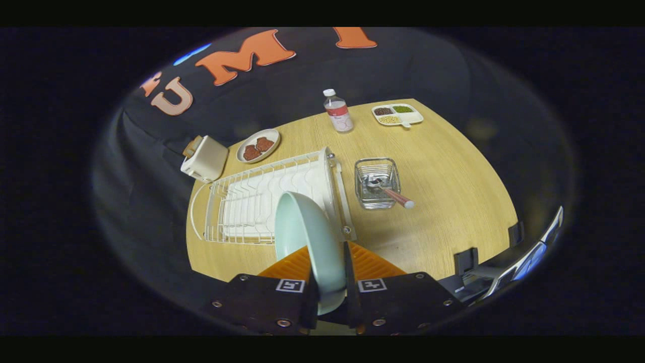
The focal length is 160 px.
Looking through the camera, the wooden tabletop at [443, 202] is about 30.5 cm away.
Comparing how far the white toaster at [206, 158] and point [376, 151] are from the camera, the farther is the white toaster at [206, 158].
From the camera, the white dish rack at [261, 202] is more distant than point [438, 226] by 16.3 cm.
